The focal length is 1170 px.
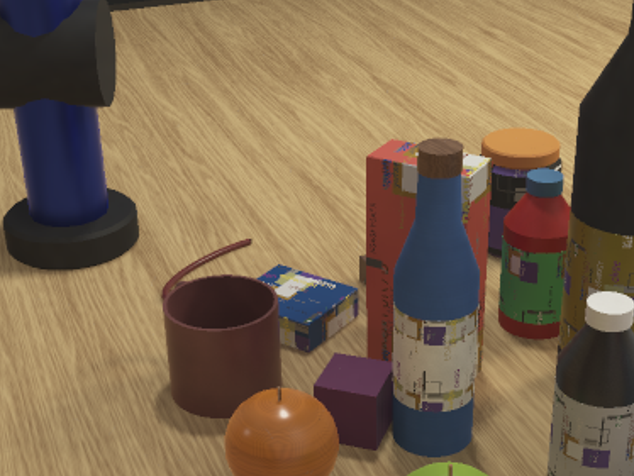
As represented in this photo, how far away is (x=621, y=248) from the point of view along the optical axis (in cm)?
82.6

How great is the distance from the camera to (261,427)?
0.775m

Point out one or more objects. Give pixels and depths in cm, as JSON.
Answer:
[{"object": "bottle", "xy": [599, 412], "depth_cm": 74.8}, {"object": "box", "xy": [311, 305], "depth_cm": 100.0}, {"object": "cube", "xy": [358, 398], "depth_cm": 84.3}]

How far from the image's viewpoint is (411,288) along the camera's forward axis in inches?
31.33

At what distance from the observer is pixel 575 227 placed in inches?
33.55

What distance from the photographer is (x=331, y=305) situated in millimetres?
999

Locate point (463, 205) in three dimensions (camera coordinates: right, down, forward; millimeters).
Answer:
(107, -23, 853)

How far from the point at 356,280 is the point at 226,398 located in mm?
247

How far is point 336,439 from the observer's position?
2.618 ft

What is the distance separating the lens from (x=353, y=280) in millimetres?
1099

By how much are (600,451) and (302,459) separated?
7.73 inches

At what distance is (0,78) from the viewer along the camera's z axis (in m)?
1.061

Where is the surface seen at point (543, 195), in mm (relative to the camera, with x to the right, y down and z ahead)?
(184, -34, 955)
